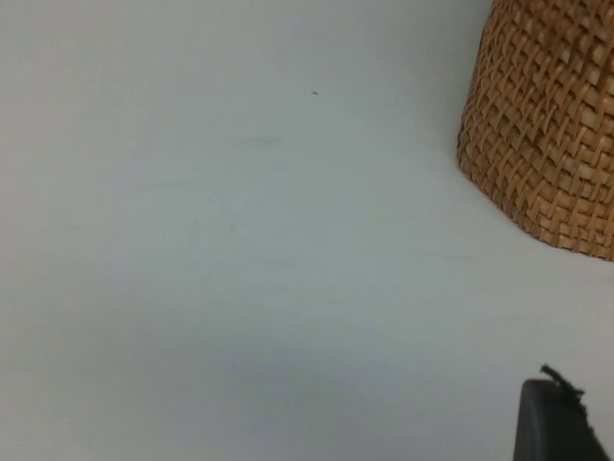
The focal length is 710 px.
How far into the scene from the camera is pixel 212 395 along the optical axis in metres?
0.234

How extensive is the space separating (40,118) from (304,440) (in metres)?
0.193

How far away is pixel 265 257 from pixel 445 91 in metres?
0.164

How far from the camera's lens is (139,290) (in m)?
0.262

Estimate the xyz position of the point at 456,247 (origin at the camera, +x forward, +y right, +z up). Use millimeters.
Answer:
(299, 64, -7)

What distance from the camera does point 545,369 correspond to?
0.255m

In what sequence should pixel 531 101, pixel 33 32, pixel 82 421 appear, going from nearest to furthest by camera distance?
pixel 82 421 < pixel 531 101 < pixel 33 32

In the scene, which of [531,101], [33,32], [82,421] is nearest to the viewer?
[82,421]

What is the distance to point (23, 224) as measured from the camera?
27.9 centimetres

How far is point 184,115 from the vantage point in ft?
1.118

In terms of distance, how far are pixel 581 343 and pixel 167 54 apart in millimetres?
247

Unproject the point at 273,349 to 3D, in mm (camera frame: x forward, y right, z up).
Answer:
(249, -12, -42)

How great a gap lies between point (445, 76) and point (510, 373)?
0.658ft

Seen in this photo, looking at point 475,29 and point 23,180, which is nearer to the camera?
point 23,180

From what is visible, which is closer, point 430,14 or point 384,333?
point 384,333

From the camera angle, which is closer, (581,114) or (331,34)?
(581,114)

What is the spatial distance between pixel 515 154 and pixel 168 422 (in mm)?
180

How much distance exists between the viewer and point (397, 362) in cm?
25.2

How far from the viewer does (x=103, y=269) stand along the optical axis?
267mm

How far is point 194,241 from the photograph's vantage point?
28.3 cm

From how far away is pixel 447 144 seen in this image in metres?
0.352

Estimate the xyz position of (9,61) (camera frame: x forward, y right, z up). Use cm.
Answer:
(35.3, -14.1, 8.0)

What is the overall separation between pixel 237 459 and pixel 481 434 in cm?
8.1
